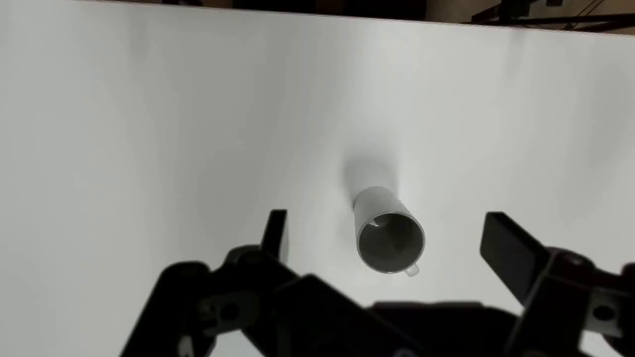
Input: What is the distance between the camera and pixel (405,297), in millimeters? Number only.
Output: 611
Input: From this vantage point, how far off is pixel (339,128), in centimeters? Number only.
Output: 52.7
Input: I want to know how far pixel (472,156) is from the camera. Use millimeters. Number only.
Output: 540
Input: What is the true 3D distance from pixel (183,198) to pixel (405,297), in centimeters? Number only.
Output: 39.3
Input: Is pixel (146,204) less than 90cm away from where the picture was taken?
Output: Yes
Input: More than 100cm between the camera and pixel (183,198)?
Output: No
